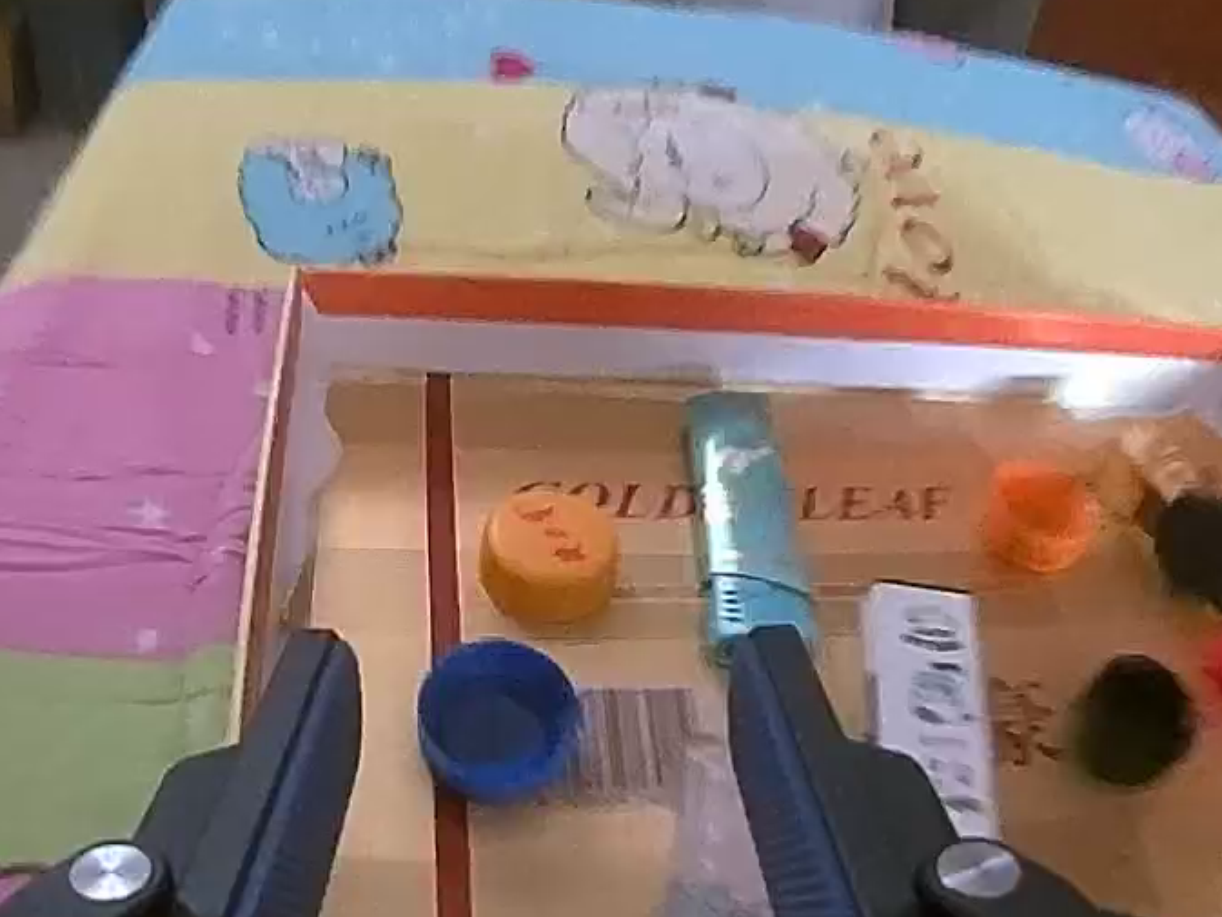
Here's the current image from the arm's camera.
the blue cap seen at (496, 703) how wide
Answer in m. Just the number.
0.030

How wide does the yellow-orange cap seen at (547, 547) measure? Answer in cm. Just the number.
2.9

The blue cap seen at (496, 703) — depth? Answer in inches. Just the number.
8.0

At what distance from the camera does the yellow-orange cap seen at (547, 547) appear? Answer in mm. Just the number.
231

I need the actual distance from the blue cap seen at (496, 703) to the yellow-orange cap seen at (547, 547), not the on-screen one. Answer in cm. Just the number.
3.9

